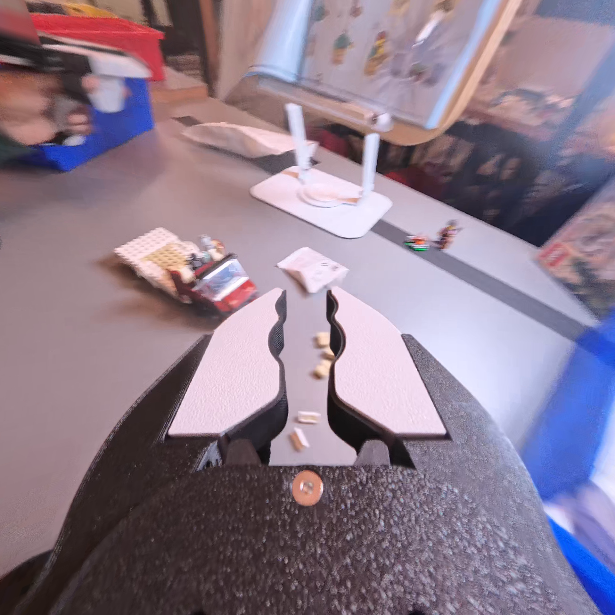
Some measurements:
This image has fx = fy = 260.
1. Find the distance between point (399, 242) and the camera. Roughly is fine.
Roughly 17 inches.
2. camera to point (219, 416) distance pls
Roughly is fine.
Roughly 3 inches.
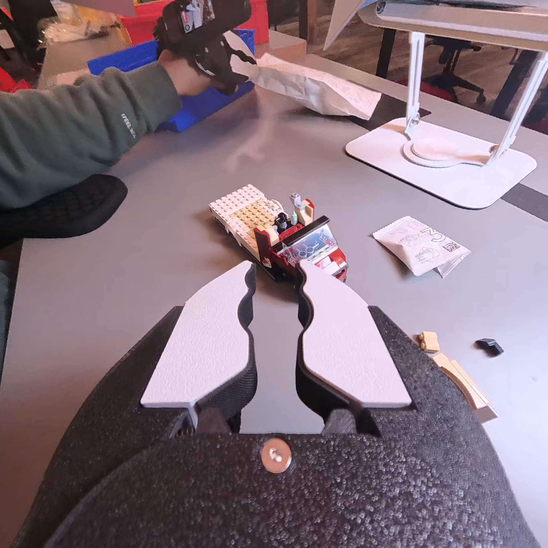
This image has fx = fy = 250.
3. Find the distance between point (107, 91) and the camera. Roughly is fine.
Roughly 14 inches.
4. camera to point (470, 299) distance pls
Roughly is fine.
Roughly 9 inches.
